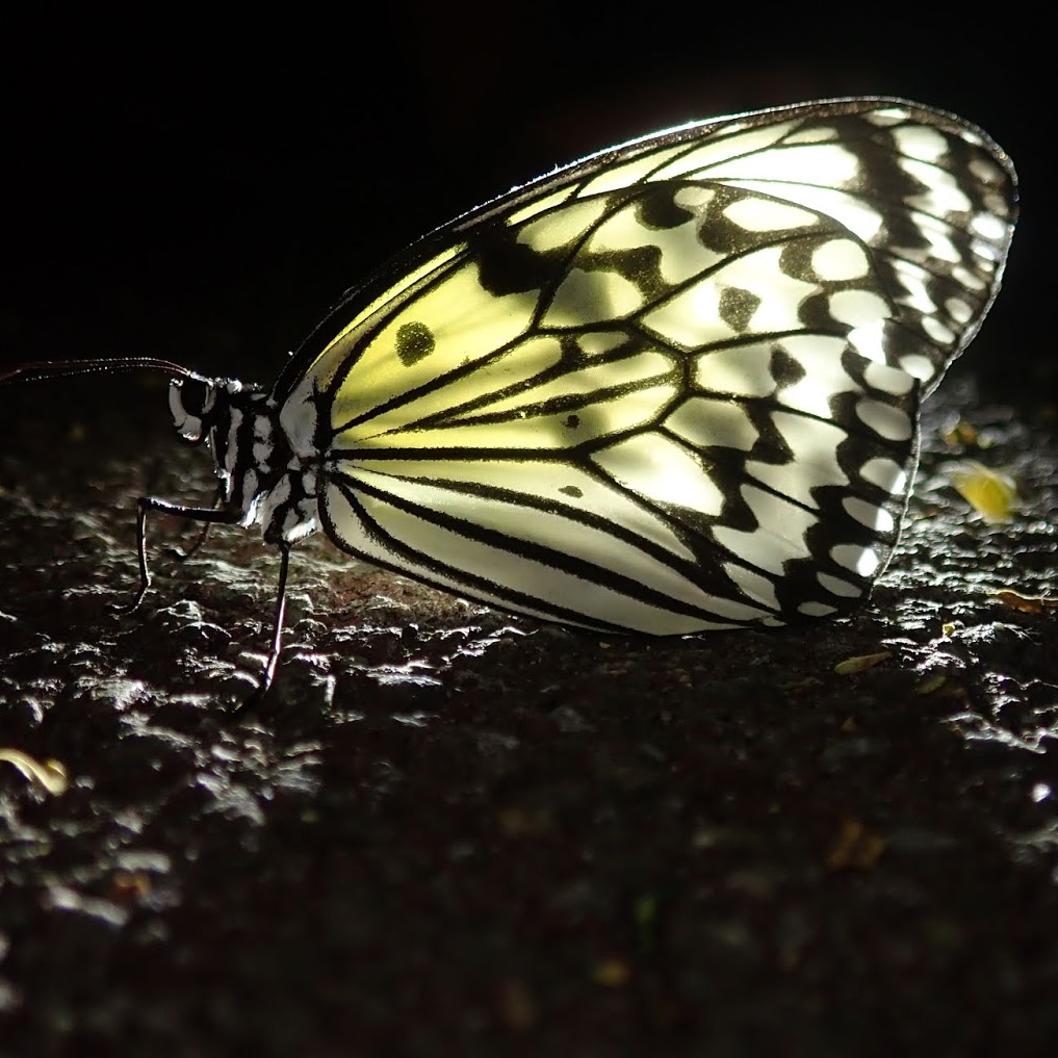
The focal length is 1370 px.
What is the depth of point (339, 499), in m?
0.121
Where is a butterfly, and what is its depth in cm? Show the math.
Location: (635, 381)
Edge pixels: (144, 539), (1001, 256)
Span in pixels = sqrt((1001 - 144)^2 + (539 - 256)^2) = 903 px
Real span: about 7.9 cm
Depth = focal length * real span / span in pixels = 1370 * 7.9 / 903 = 12.0 cm
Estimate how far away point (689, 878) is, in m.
0.088
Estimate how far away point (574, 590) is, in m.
0.116
